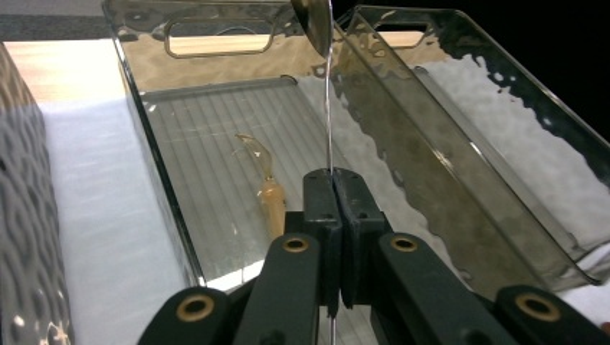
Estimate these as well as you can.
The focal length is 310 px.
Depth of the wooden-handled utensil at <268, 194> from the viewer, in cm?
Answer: 21.5 centimeters
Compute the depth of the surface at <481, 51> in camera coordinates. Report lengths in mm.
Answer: 333 millimeters
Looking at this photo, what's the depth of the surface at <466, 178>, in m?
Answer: 0.210 meters
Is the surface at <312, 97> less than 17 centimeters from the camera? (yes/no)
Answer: No
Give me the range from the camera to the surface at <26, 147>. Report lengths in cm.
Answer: 15.4 centimeters
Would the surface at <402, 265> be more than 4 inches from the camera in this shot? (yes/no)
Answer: No
